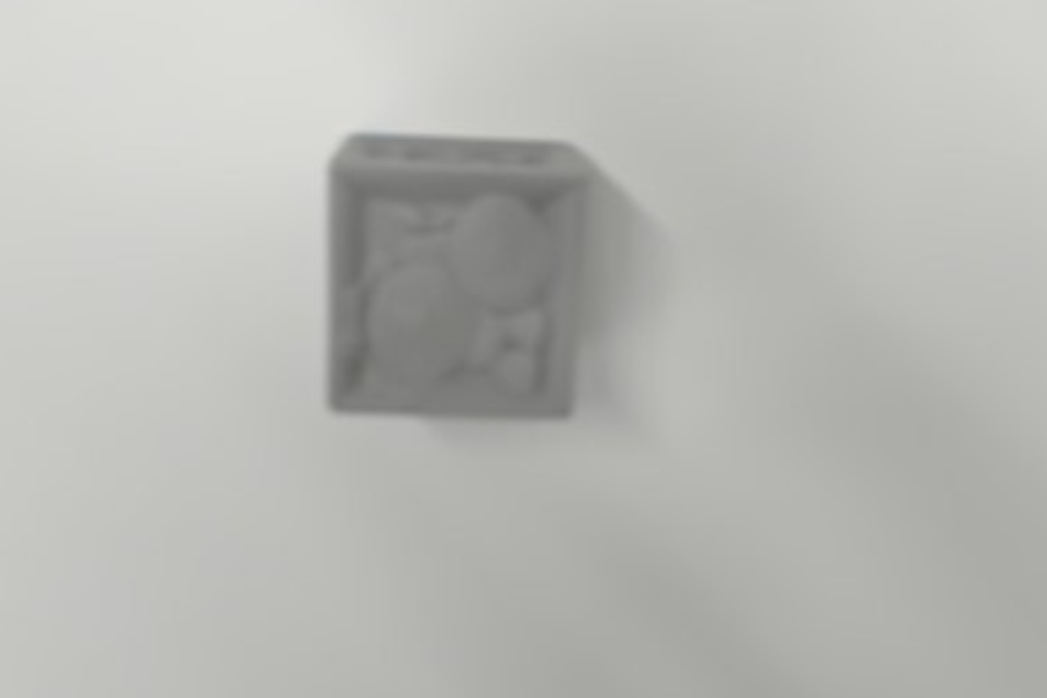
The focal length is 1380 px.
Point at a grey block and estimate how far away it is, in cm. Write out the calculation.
Location: (453, 233)
Opposite edges: (331, 272), (577, 282)
Apparent size = sqrt((577 - 331)^2 + (282 - 272)^2) = 246 px
Real size ≈ 5.2 cm
Depth = focal length * real size / apparent size = 1380 * 5.2 / 246 = 29.2 cm
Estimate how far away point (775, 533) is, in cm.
36.1
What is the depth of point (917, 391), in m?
0.350
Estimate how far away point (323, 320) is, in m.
0.344
